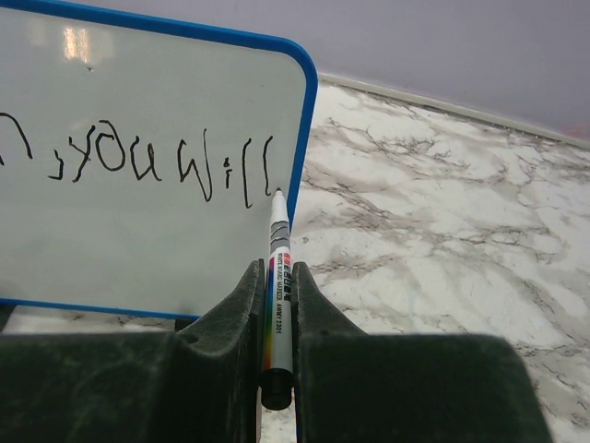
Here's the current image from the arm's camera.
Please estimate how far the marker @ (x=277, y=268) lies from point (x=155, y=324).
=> Straight line: 20.1 centimeters.
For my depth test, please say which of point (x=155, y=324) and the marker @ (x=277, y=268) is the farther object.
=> Point (x=155, y=324) is more distant.
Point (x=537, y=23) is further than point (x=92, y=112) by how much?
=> Looks like 28.4 centimeters.
